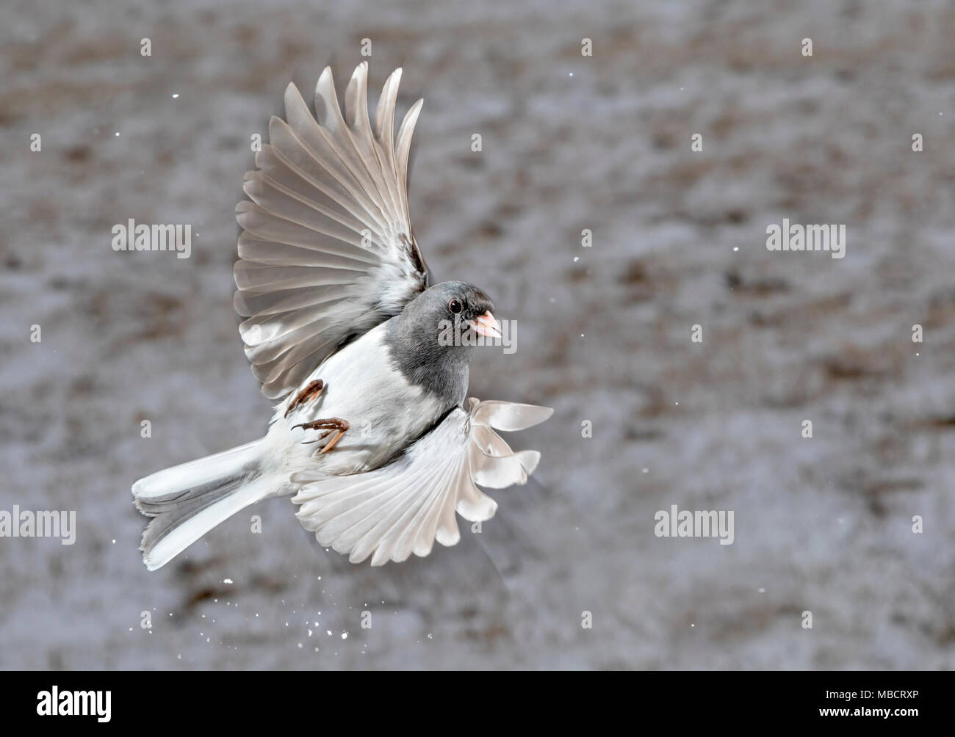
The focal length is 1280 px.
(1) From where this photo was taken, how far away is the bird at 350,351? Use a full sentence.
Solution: The distance between the lens and the bird at 350,351 is 44.8 centimetres.
